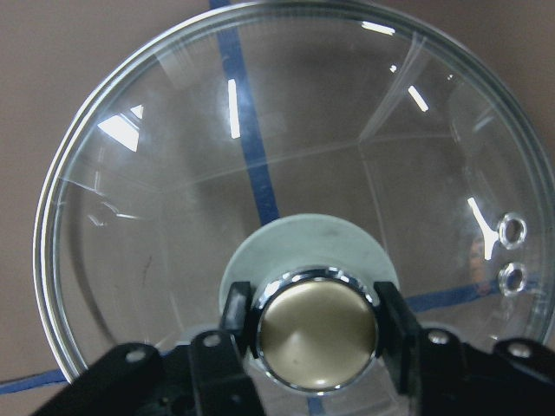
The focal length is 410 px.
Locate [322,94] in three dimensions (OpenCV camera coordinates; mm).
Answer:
(17, -53, 189)

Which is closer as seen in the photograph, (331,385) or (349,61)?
(331,385)

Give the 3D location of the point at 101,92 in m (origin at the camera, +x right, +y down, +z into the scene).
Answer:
(-0.081, -0.051, 0.179)

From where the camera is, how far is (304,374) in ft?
0.417

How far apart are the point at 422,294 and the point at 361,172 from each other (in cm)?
7.1

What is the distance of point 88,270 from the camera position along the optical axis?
0.200m

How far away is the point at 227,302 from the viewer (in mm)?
136

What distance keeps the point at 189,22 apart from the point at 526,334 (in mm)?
222

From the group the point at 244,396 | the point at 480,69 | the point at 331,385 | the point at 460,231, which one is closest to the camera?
the point at 244,396

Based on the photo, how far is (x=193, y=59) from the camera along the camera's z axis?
18.4 centimetres

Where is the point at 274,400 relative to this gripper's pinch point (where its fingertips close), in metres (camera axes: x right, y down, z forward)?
(-0.017, 0.067, 0.061)

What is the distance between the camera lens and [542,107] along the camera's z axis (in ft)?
0.625

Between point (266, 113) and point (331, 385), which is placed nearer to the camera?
point (331, 385)

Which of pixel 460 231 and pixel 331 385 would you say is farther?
pixel 460 231

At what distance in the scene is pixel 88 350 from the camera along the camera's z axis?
208 millimetres

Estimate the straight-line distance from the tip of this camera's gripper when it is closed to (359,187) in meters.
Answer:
0.065

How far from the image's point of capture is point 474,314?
21.0 cm

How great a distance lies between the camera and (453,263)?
20.4 centimetres

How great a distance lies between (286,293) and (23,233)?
15.0 cm

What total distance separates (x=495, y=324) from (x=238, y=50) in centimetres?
18.8

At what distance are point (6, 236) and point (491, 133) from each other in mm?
240

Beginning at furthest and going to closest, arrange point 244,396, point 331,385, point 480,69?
point 480,69 > point 331,385 > point 244,396

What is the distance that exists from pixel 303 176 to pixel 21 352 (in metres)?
0.176

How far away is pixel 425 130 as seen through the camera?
0.630 ft

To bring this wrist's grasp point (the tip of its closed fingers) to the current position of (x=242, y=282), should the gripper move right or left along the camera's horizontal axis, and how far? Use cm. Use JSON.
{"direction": "left", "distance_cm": 2.7}

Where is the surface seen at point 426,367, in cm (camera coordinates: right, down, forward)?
(3.3, 3.7, 9.4)

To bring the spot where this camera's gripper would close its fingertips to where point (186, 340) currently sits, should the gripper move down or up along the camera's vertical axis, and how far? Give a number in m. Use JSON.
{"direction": "down", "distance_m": 0.031}
